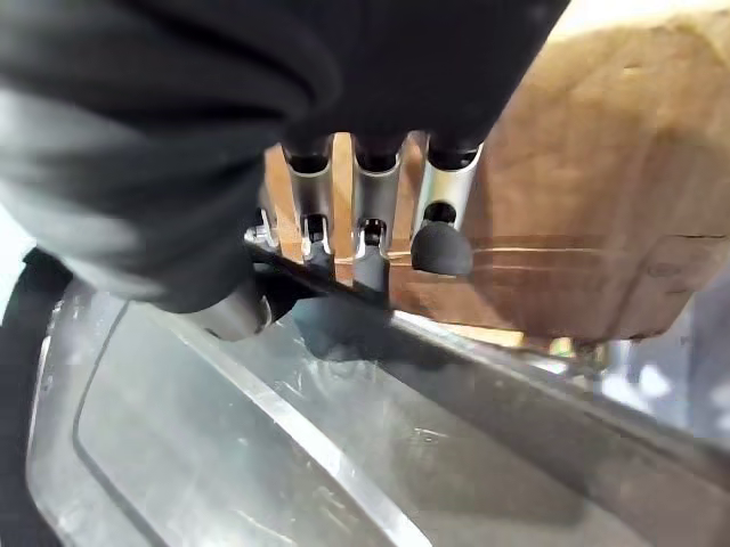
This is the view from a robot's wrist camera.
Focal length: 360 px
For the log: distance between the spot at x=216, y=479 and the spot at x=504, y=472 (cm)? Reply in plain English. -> The Euclidean distance from the spot at x=216, y=479 to the spot at x=504, y=472 measures 9.0 cm.
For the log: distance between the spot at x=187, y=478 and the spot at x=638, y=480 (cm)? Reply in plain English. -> The Euclidean distance from the spot at x=187, y=478 to the spot at x=638, y=480 measures 13.1 cm.
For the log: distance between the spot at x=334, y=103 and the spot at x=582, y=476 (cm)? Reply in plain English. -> The Euclidean distance from the spot at x=334, y=103 to the spot at x=582, y=476 measures 10.1 cm.
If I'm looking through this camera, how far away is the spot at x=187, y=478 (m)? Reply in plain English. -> From the lens, the spot at x=187, y=478 is about 0.125 m away.
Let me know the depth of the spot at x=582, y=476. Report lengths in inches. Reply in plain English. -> The spot at x=582, y=476 has a depth from the camera of 3.4 in.
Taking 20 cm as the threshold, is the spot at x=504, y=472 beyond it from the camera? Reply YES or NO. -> NO
